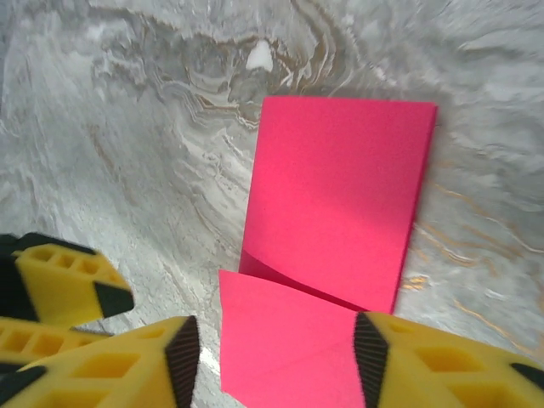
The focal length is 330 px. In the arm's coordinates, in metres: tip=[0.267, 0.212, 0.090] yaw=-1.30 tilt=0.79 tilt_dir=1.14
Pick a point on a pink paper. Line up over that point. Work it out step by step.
Pink paper: at (338, 167)
Going straight down, the gripper lands at: (378, 283)
Offset right in the picture ≈ -0.018 m
Offset up in the picture ≈ 0.056 m
Picture right, in the arm's axes = (cos(yaw), sin(yaw)) = (cos(-1.30), sin(-1.30)) = (0.267, -0.964)
Picture up, in the arm's axes = (-sin(yaw), cos(yaw)) = (0.964, 0.267)
Move = offset right × picture right + offset up × picture up = -0.018 × (0.267, -0.964) + 0.056 × (0.964, 0.267) = (0.049, 0.032) m
Target = tip + move = (0.267, 0.212) + (0.049, 0.032) = (0.316, 0.244) m
Length of the move = √(0.049² + 0.032²) = 0.059 m
Lined up before moving (within 0.02 m)? 0.059 ≥ 0.02, so no
